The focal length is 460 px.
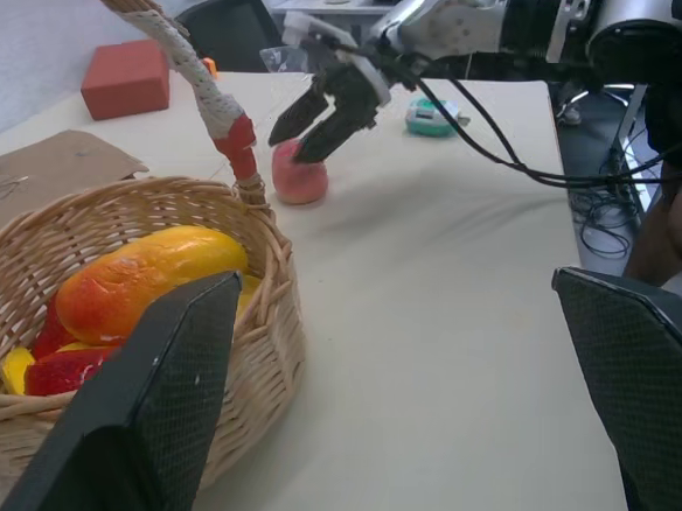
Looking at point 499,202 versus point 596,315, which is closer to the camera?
point 596,315

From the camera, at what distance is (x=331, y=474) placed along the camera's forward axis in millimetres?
254

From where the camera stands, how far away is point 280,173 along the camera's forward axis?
45.3cm

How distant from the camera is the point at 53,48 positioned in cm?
71.9

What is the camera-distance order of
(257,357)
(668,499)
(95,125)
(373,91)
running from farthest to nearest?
(95,125), (373,91), (257,357), (668,499)

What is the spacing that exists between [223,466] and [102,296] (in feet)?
0.371

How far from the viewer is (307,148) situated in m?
0.422

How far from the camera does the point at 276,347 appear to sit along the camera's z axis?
0.760ft

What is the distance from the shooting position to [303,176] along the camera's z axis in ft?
1.477

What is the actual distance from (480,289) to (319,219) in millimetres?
168

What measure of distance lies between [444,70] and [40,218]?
33.0cm

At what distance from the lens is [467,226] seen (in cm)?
42.6

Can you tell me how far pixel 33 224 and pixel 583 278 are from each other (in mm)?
316

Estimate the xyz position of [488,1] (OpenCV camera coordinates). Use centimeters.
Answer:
(10.9, -18.8, 33.6)

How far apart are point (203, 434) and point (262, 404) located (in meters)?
0.165

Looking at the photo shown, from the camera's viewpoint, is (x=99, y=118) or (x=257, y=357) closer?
(x=257, y=357)

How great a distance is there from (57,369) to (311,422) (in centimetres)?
14.0

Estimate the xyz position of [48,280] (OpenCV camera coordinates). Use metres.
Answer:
(-0.195, 0.017, 0.307)

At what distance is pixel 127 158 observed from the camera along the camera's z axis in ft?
1.707

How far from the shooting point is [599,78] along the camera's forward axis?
0.349 m

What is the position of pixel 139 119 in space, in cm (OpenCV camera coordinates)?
(-30.9, -20.9, 70.6)

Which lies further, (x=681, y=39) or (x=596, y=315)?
(x=681, y=39)

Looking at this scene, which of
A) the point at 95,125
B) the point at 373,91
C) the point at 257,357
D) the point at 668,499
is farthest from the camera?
the point at 95,125
